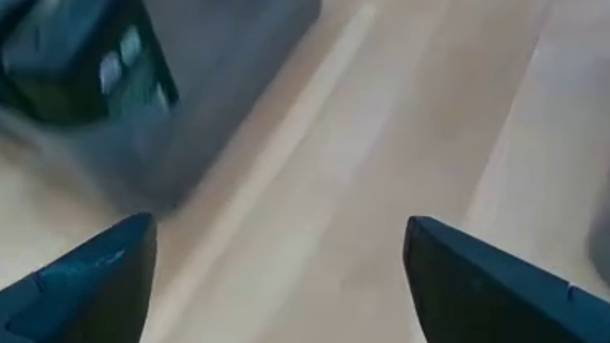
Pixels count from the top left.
Query: how do i move the hand so it points straight at the green label at 83,62, left/right and up/down
(in centimetres) A rough figure will do. Use a full sentence.
Result: To aim the arm at the green label at 83,62, jog it 6 centimetres to the left and 2 centimetres up.
